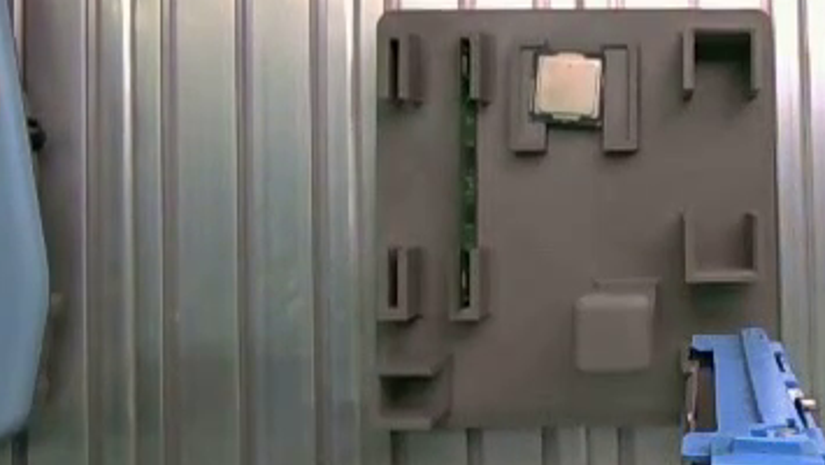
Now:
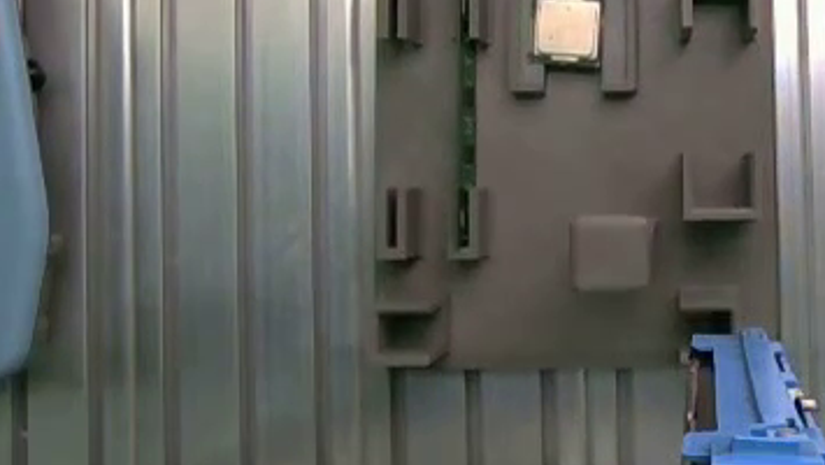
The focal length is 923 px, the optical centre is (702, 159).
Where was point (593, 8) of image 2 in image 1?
[594, 66]
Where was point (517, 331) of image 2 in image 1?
[518, 389]
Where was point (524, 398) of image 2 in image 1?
[525, 456]
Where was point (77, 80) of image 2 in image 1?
[78, 137]
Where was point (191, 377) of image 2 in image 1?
[192, 435]
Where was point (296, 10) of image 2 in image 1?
[296, 66]
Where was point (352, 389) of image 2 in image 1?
[353, 447]
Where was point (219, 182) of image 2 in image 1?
[220, 239]
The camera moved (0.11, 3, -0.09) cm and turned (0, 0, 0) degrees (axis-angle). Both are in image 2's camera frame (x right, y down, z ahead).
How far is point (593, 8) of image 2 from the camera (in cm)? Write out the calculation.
Match in image 1: (594, 66)
Lens distortion: small
Corrected for the turn = (594, 66) rotated by (0, 0, 0) degrees = (594, 66)
Shift in y = 66 - 8 = 58 px
Pixels from centre = 66 - 159 = -93 px
Depth = (focal length * move down - pixels from centre * move ahead) / shift = (923 * 3 - (-93) * (-0.09)) / 58 = (2769 - 8.37) / 58 = 2760.63 / 58 = 47.6 cm
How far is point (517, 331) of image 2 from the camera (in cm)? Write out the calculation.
Match in image 1: (518, 389)
Lens distortion: small
Corrected for the turn = (518, 389) rotated by (0, 0, 0) degrees = (518, 389)
Shift in y = 389 - 331 = 58 px
Pixels from centre = 389 - 159 = 230 px
Depth = (focal length * move down - pixels from centre * move ahead) / shift = (923 * 3 - 230 * (-0.09)) / 58 = (2769 - (-20.7)) / 58 = 2789.7 / 58 = 48.1 cm
